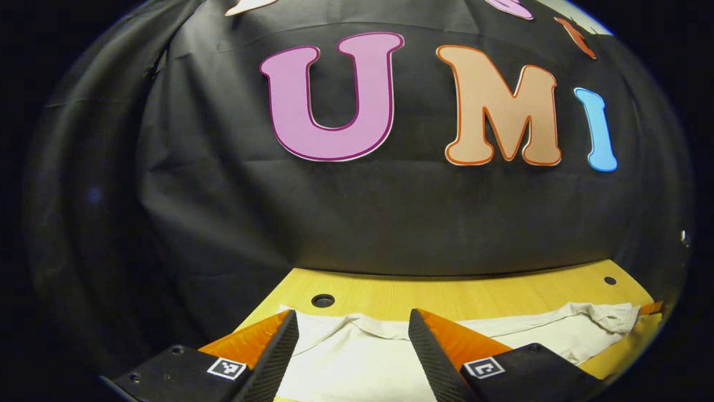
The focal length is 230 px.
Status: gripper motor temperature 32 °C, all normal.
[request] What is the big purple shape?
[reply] A letter U
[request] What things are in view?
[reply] Colourful letters, black backdrop, white cloth, wooden table, gripper fingers
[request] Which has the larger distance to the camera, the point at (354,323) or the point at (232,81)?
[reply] That would be the point at (232,81).
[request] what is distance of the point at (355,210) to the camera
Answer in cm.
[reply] Depth: 49.8 centimetres.
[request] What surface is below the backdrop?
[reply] A light wooden tabletop
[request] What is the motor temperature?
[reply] The gripper motor temperature is 32 °C.
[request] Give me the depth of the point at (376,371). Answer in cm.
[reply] Roughly 26.0 centimetres.
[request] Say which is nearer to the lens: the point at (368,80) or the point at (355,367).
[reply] It looks like the point at (355,367) is nearer.
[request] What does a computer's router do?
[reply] Forwards data between networks
